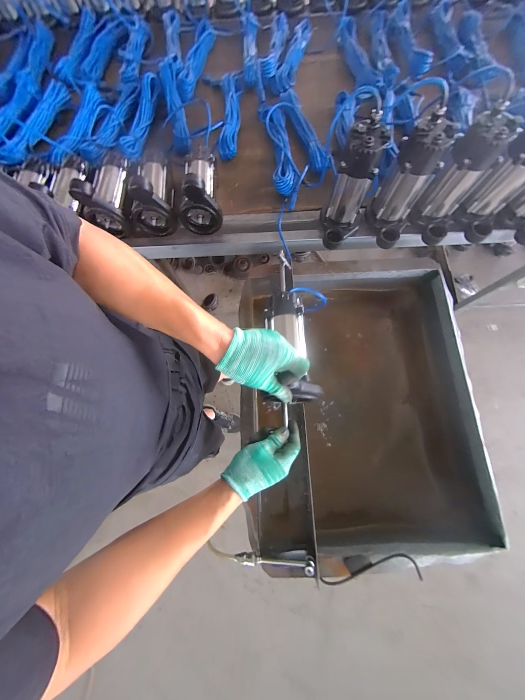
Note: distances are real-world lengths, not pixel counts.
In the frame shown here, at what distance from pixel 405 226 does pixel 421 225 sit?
42 mm

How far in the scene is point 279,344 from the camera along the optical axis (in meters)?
0.303

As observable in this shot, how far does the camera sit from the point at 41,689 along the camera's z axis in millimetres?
213

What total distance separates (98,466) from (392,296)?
2.794 ft

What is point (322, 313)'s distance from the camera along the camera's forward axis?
0.728 m

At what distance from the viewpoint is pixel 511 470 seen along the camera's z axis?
3.727ft

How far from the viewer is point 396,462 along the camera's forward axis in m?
0.622

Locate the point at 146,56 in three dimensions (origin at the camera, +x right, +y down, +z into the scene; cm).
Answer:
(-44.4, -111.9, 85.7)

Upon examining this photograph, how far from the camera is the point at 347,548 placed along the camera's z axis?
0.513 m

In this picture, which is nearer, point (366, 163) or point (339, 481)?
point (366, 163)

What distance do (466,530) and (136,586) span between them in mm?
712

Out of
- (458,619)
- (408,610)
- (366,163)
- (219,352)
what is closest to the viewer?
(219,352)

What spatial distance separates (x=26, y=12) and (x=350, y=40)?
125.0cm

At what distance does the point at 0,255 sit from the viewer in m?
0.178

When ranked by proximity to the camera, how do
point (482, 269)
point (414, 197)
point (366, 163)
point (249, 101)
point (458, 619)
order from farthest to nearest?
point (482, 269), point (458, 619), point (249, 101), point (414, 197), point (366, 163)

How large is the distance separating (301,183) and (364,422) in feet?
2.491

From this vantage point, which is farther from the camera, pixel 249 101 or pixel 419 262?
pixel 249 101

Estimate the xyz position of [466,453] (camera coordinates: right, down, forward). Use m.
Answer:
(0.522, 0.264, 0.575)

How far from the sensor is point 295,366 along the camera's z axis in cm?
31.1

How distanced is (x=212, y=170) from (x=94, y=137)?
0.427 metres

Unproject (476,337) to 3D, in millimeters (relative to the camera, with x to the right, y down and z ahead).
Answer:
(1279, -76, 1343)

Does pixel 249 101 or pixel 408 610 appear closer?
pixel 249 101

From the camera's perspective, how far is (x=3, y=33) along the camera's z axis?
907 mm
